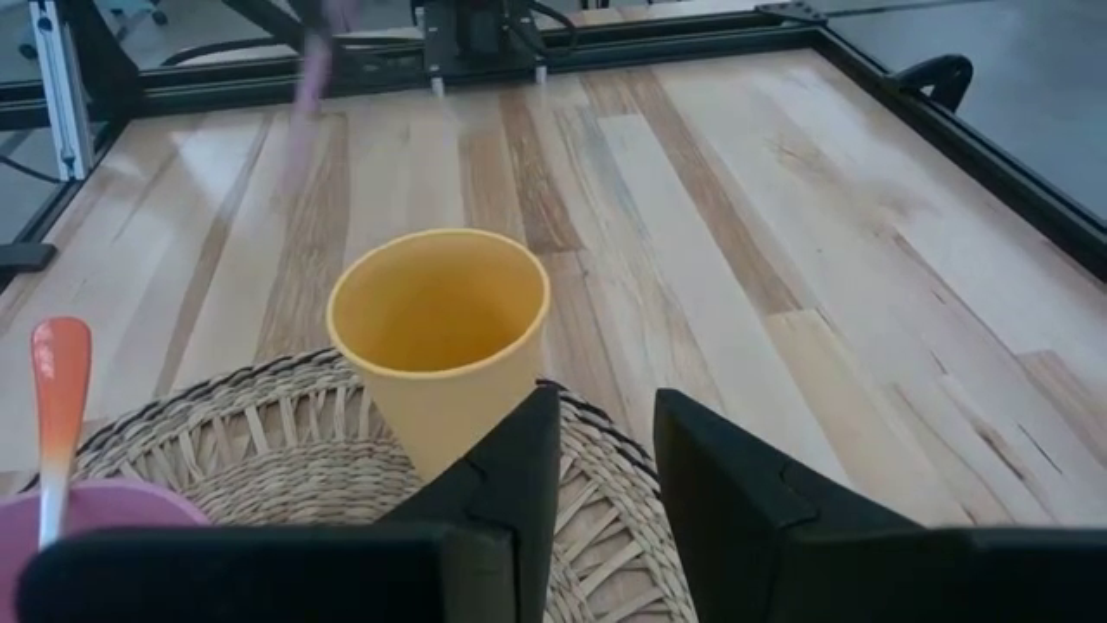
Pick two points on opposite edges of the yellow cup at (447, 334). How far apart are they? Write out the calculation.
True size ≈ 7.4 cm
Endpoints: (367, 387), (543, 272)
Size in pixels = √((543 - 367)² + (387 - 272)²) = 210 px
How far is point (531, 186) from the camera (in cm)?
44.1
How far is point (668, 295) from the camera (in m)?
0.353
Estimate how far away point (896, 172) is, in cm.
43.9
